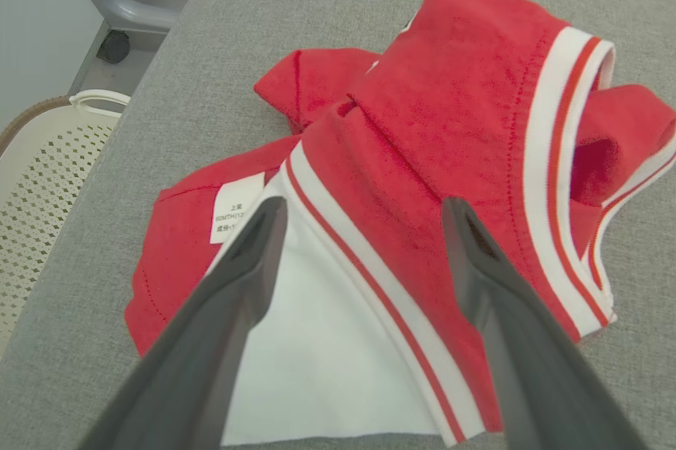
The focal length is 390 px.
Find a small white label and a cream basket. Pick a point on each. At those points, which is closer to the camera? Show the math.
Small white label: at (238, 207), depth ≈ 17.6 cm
Cream basket: at (1, 232), depth ≈ 44.8 cm
Depths: 17.6 < 44.8
Closer: small white label
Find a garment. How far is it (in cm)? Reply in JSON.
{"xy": [446, 137], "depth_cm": 13.4}
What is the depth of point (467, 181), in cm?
13.3
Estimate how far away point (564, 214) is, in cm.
13.9
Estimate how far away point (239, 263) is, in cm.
8.1
